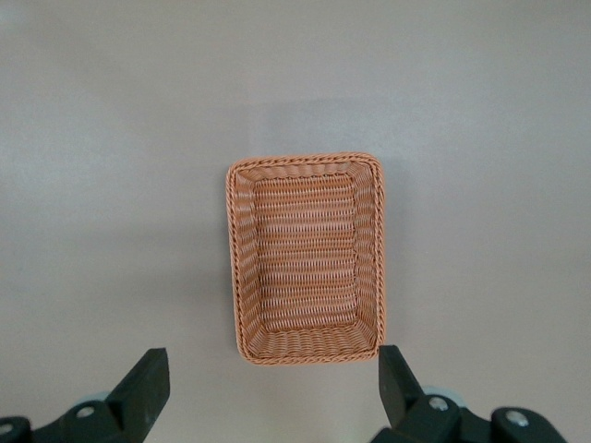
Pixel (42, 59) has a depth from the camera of 23.1 in.
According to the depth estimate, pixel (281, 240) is 24.3 in from the camera.
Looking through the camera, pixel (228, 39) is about 22.8 in away.
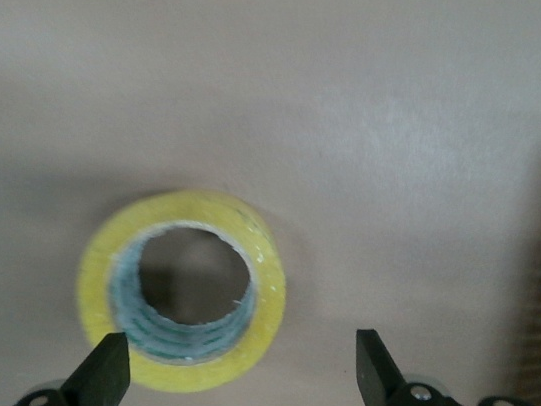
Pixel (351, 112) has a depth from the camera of 9.4 in.
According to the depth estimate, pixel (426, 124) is 9.5 in from the camera.
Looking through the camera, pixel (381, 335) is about 10.1 in away.
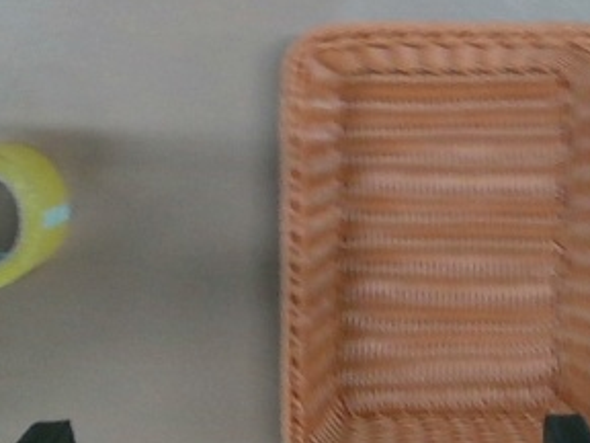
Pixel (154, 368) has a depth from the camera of 25.9 in.
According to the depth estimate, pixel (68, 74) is 24.6 in from the camera.
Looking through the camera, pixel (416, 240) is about 23.9 in away.
